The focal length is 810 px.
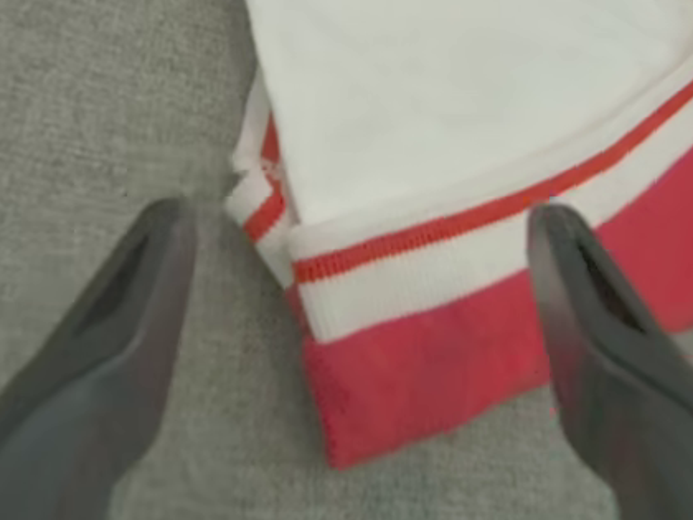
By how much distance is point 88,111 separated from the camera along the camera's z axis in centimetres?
13.5

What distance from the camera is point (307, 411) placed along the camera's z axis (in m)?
0.133

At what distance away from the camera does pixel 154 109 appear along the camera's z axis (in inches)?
5.56

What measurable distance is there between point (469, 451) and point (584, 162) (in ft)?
0.198

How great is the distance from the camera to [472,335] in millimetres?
134

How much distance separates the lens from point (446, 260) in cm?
13.2

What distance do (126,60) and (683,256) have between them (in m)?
0.120

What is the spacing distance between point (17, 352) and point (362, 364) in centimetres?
5.0

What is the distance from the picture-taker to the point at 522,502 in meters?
0.145

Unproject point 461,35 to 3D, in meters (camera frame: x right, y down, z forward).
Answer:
(0.025, -0.048, 0.169)

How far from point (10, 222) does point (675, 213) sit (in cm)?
13.1

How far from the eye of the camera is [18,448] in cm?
7.1

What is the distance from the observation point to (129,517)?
11.6 cm

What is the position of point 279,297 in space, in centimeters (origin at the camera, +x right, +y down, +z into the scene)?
(-1.1, 0.6, 13.8)

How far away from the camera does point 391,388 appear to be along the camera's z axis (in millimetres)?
124

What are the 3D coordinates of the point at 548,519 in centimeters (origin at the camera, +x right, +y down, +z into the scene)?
(3.6, 4.5, 14.6)
